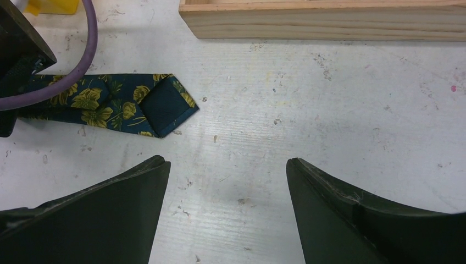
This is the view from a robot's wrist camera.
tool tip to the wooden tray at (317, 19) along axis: 11.7 cm
